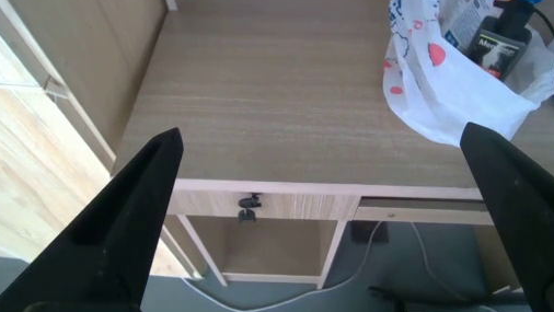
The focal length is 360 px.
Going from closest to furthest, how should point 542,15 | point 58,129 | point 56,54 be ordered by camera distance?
1. point 56,54
2. point 58,129
3. point 542,15

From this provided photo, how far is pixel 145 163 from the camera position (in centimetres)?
10.5

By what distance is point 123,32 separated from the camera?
48.2 centimetres

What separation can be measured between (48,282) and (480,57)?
52.2 centimetres

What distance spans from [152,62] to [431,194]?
1.391 feet

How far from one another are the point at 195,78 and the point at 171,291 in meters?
0.739

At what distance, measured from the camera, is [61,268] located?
74 millimetres

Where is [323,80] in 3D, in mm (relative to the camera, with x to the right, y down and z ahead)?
(66, -108, 517)

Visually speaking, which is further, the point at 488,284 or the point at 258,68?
the point at 488,284

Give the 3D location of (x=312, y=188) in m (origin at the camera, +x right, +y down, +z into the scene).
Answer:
(0.042, 0.039, 0.429)

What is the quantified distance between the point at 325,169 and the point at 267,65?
0.636 ft

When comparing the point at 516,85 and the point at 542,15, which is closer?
the point at 516,85

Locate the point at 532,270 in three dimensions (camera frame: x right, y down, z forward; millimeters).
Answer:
(64, 29, 90)

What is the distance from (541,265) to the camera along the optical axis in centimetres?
8.6

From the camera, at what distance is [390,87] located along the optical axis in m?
0.468

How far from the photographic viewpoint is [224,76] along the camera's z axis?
520 mm

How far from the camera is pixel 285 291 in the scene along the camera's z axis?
3.385 ft

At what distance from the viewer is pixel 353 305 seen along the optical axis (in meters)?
1.012

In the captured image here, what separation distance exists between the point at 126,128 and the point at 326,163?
10.18 inches

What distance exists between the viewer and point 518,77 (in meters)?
0.500

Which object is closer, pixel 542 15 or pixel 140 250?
pixel 140 250

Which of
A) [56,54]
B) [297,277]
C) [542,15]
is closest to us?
[56,54]

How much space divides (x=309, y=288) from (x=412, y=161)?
0.704 m
